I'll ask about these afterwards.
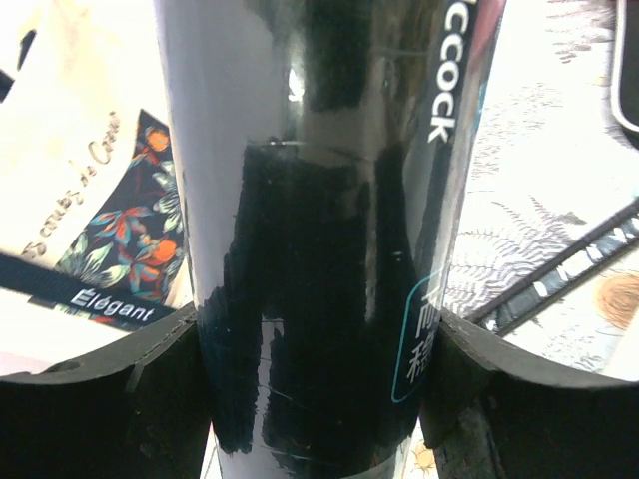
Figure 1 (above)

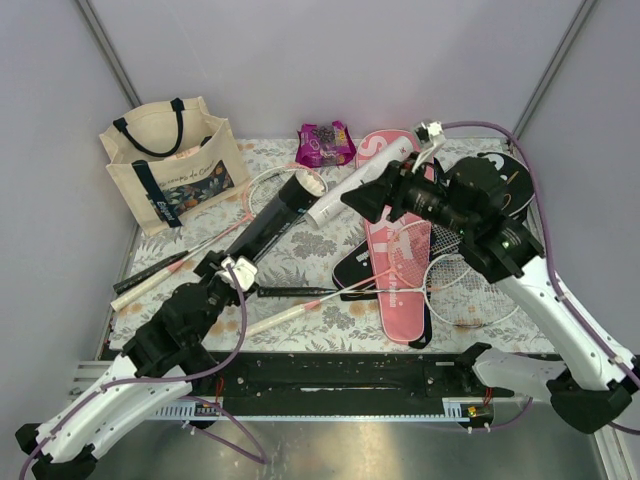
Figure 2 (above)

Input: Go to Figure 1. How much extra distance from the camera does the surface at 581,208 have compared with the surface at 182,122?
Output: About 22.1 cm further away.
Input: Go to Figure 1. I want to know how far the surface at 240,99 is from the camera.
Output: The depth is 6.2 cm.
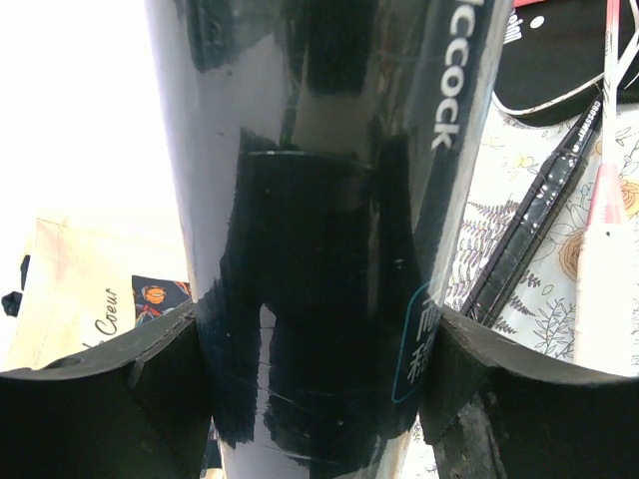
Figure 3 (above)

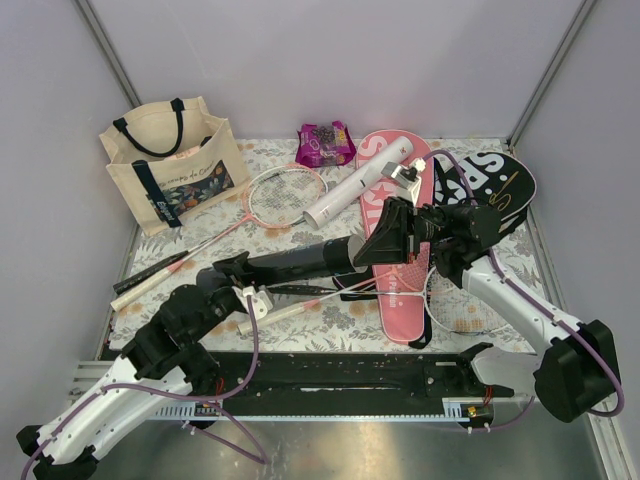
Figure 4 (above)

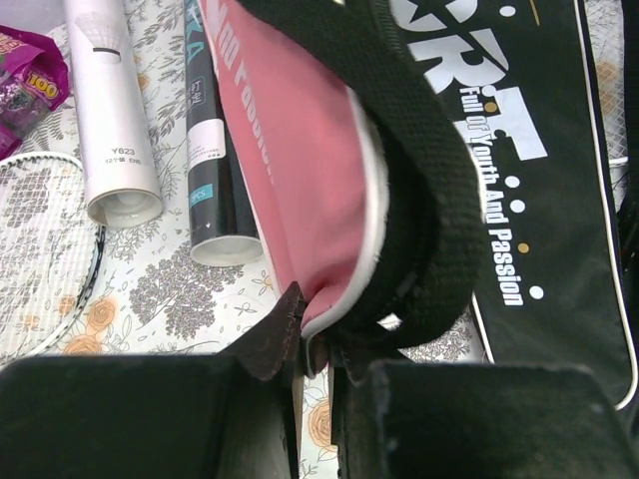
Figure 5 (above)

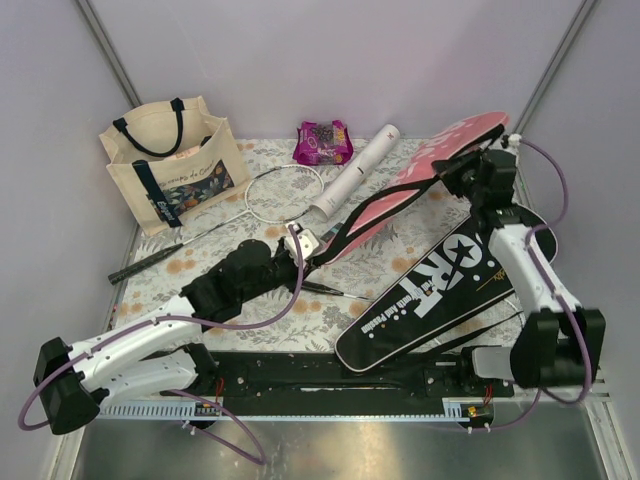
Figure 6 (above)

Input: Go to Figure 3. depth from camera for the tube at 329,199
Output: Depth: 6.6 cm.
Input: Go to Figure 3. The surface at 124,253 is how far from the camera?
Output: Looks like 45.2 cm.
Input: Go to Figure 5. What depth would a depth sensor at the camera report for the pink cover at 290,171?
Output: Around 12.5 cm.
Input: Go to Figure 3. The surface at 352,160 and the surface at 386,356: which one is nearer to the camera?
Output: The surface at 352,160 is the nearer one.
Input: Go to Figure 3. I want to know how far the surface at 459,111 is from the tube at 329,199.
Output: They're about 2.7 cm apart.
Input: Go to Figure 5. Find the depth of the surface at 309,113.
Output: The camera is 10.8 cm from the surface at 309,113.
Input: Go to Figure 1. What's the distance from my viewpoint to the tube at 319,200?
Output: 6.6 cm, roughly.
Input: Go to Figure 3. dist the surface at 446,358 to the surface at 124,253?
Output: Approximately 45.2 cm.
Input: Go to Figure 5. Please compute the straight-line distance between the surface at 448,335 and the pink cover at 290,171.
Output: Straight line: 25.7 cm.
